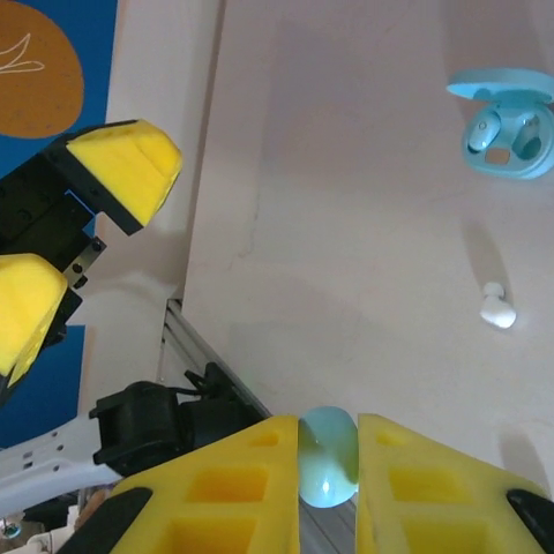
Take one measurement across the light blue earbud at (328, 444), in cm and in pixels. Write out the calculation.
Real span ≈ 1.9 cm
Endpoints: (328, 406), (328, 507)
Span in the image = 507 − 406 = 101 px
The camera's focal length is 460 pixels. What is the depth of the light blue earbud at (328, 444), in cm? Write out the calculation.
Depth = focal length × real span / span in the image = 460 × 1.9 / 101 = 8.7 cm
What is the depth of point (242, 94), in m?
0.574
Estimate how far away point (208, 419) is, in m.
0.489
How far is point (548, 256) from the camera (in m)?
0.246
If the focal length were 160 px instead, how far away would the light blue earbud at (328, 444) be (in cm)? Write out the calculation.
Depth = focal length × real span / span in the image = 160 × 1.9 / 101 = 3.0 cm
